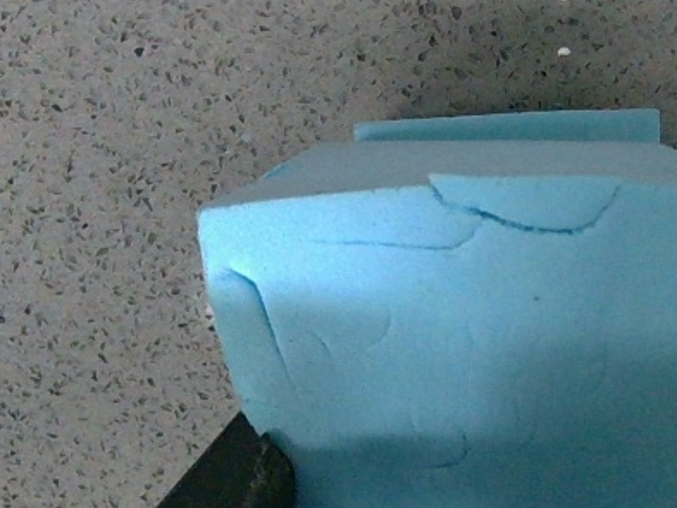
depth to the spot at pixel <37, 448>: 0.22m
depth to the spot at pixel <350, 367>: 0.07m
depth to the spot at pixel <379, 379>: 0.07m
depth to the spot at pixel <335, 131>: 0.19m
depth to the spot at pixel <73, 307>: 0.21m
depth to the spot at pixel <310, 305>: 0.07m
